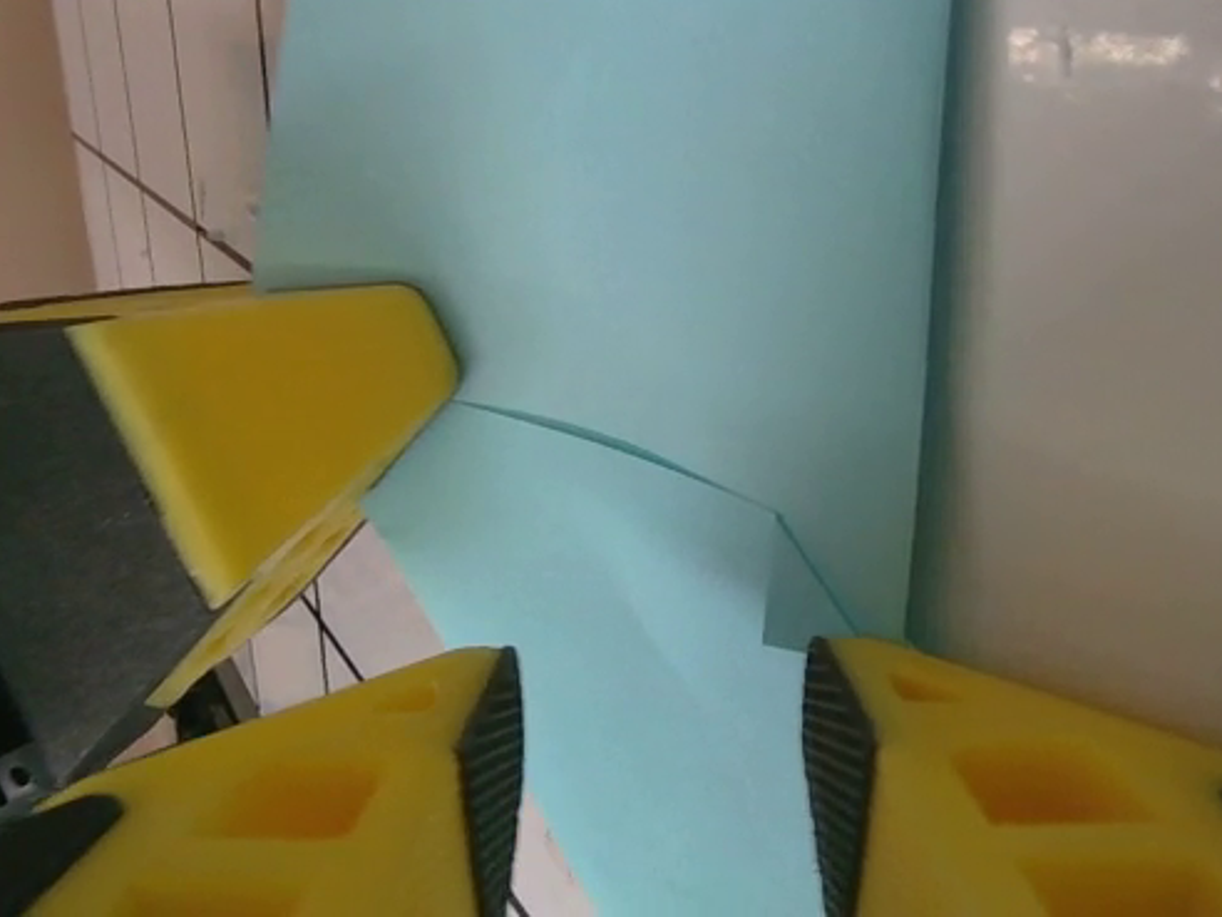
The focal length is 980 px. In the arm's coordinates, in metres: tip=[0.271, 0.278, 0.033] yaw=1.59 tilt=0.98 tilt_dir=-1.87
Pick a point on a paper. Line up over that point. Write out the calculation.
Paper: at (612, 60)
Going straight down, the gripper lands at: (826, 626)
Offset right in the image ~ -0.032 m
Offset up in the image ~ 0.061 m
Image right, in the arm's axes = (cos(yaw), sin(yaw)) = (cos(1.59), sin(1.59)) = (-0.019, 1.000)
Image up, in the arm's axes = (-sin(yaw), cos(yaw)) = (-1.000, -0.019)
Move = offset right * image right + offset up * image up = -0.032 * (-0.019, 1.000) + 0.061 * (-1.000, -0.019) = (-0.060, -0.033) m
Target = tip + move = (0.271, 0.278) + (-0.060, -0.033) = (0.211, 0.245) m
Length of the move = sqrt((-0.060)**2 + (-0.033)**2) = 0.068 m
Already lined up (within 0.02 m)? 0.068 >= 0.02, so no
